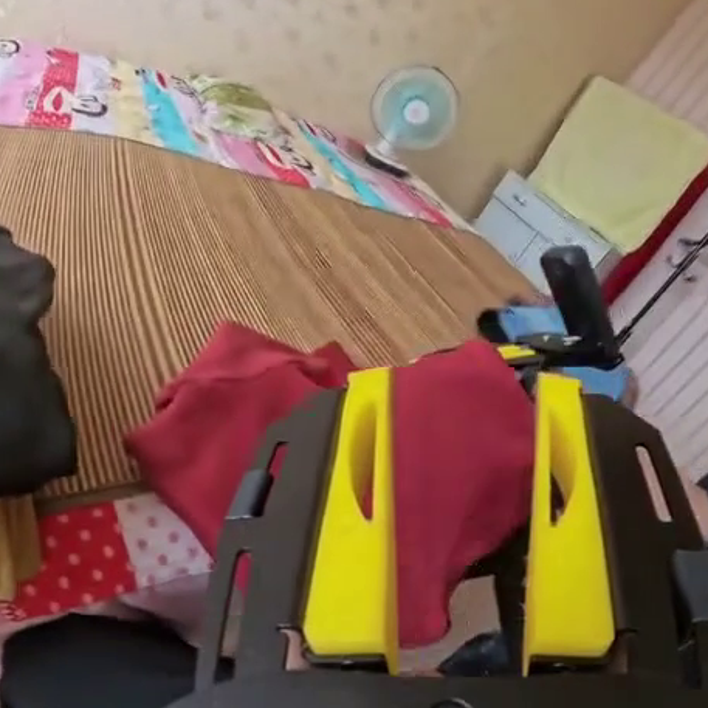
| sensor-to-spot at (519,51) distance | 200 cm |
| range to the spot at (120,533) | 33 cm |
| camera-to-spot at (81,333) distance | 46 cm |
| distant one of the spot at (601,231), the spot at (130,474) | the spot at (601,231) |
